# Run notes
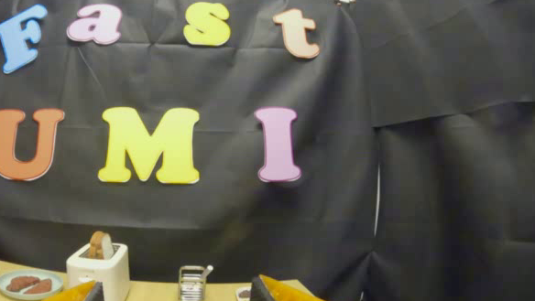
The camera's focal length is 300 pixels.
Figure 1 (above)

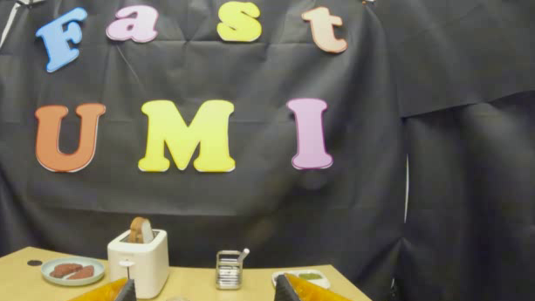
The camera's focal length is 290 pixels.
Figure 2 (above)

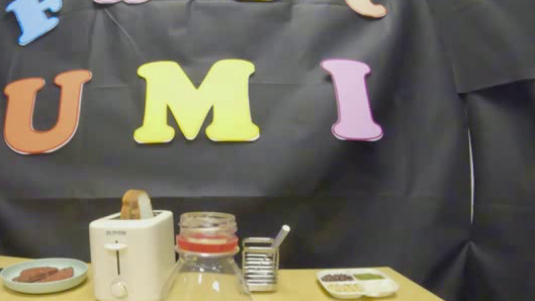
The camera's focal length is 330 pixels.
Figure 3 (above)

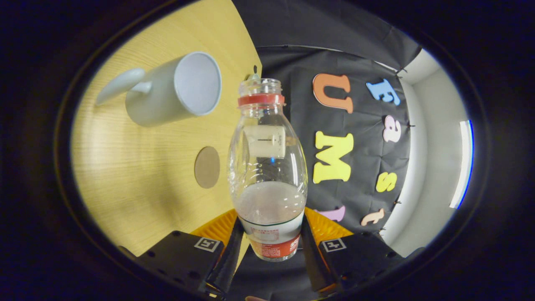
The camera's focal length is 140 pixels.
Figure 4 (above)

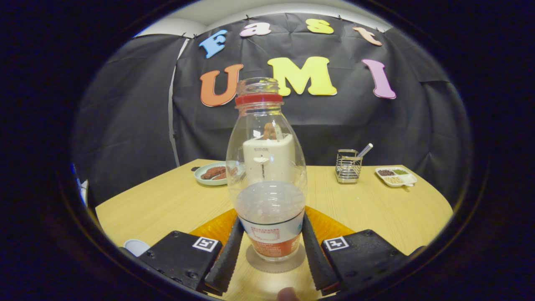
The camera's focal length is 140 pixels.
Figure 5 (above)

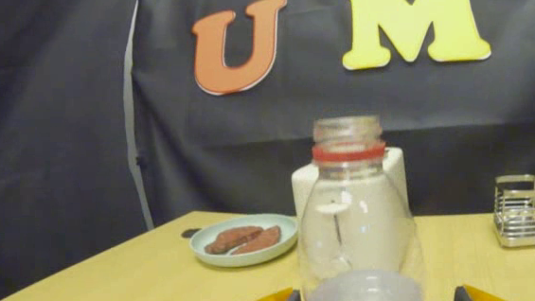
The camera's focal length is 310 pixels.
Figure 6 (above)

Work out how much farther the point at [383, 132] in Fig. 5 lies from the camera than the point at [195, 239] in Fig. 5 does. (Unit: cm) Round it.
about 43 cm
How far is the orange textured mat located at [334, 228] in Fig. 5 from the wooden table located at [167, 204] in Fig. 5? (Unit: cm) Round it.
about 43 cm
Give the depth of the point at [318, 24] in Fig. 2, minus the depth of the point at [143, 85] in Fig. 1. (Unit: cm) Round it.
17 cm
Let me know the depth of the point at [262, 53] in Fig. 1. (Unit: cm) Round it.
about 114 cm
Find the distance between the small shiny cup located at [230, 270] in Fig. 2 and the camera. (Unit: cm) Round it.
about 69 cm
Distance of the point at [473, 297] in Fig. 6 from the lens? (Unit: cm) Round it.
about 10 cm
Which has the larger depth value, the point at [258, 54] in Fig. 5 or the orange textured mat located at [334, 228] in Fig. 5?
the point at [258, 54] in Fig. 5
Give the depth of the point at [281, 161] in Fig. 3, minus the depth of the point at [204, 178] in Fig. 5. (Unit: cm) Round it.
40 cm
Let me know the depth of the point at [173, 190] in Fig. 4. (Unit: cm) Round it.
about 20 cm
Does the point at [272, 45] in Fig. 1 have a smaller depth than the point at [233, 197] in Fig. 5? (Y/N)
N
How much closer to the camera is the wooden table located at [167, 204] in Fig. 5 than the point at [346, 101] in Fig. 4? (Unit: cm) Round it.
49 cm
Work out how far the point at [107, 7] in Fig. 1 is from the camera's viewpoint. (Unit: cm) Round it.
about 104 cm
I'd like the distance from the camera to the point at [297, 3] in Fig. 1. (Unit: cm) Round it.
about 127 cm
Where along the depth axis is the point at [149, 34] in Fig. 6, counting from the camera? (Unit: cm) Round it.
about 106 cm
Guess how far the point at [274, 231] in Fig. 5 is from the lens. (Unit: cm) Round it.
about 9 cm
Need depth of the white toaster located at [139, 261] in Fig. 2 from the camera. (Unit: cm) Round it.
about 56 cm
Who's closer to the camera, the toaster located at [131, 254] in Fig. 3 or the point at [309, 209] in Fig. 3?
the toaster located at [131, 254] in Fig. 3
